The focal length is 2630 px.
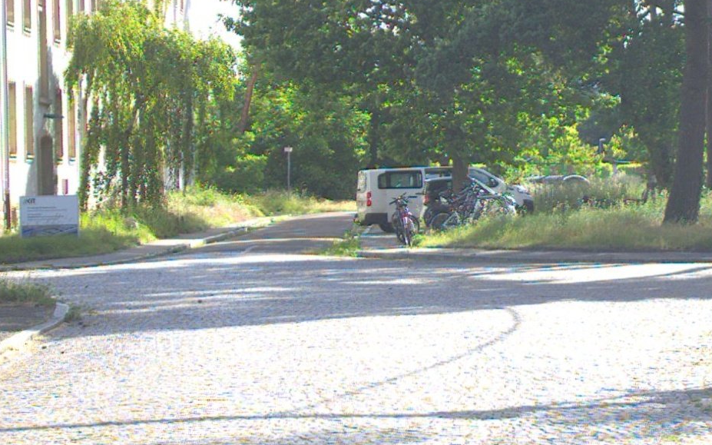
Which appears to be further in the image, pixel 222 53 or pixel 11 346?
pixel 222 53

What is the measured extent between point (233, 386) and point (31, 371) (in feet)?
12.6

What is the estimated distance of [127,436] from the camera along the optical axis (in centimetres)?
1609

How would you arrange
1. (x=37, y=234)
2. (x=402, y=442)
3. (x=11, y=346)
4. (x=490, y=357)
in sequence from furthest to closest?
(x=37, y=234), (x=11, y=346), (x=490, y=357), (x=402, y=442)

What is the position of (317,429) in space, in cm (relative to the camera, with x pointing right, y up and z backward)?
(-23, -125, -1614)

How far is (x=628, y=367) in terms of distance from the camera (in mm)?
21104

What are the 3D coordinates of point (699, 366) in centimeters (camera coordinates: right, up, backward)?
(283, -118, -2164)

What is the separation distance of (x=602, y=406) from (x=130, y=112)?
61.5m

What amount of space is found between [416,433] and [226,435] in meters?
1.15

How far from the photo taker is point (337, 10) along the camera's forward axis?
2654 inches

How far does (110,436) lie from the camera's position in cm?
1606

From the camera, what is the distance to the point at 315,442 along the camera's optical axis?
50.1ft

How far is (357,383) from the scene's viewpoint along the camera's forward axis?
63.3 feet

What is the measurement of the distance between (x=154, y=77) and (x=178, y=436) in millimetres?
62378

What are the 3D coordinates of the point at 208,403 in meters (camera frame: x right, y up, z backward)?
(-1.01, -1.22, -18.04)

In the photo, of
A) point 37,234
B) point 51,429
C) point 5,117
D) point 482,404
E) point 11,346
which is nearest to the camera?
point 51,429

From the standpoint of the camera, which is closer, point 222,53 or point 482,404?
point 482,404

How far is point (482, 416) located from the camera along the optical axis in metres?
16.9

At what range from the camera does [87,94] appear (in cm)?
7967

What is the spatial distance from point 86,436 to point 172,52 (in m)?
62.6

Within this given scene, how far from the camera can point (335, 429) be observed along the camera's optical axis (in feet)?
53.0

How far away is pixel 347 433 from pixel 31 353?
9.52m

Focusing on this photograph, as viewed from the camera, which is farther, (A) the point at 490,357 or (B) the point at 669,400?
(A) the point at 490,357
